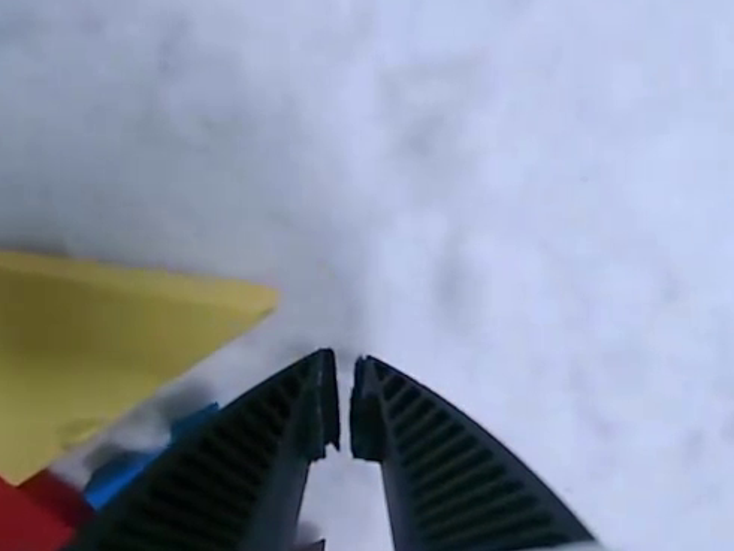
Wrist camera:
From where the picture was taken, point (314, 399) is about 11.7 cm away.
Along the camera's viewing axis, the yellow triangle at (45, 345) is 12.6 cm out.
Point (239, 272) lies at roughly 12.5 cm from the camera.
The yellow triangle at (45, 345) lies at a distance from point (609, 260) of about 10.4 cm.
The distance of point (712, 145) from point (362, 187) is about 5.9 cm.
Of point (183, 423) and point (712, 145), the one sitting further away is point (183, 423).
